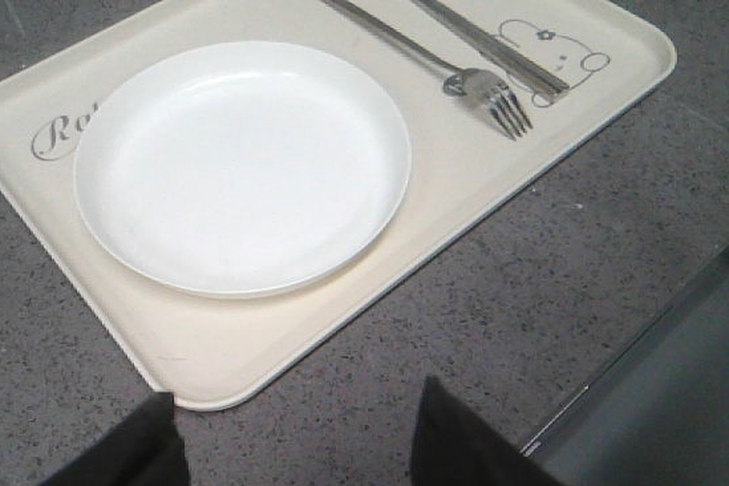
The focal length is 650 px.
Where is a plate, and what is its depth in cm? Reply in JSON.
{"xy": [243, 166], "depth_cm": 37.4}
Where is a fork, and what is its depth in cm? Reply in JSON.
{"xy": [480, 85], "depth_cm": 39.3}
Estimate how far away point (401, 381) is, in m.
0.302
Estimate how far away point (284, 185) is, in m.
0.365
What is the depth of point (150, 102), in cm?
39.5
